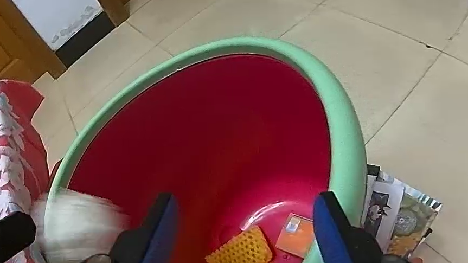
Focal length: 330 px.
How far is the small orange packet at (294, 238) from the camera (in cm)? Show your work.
True size ≈ 4.6 cm
Edge pixels: (288, 254), (304, 216)
Size in pixels = sqrt((304 - 288)^2 + (254 - 216)^2) = 41 px
Distance from the camera = focal length * true size / size in pixels = 330 * 4.6 / 41 = 37.0 cm
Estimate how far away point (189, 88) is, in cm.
30.2
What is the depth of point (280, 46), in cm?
22.0
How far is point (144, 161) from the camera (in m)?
0.325
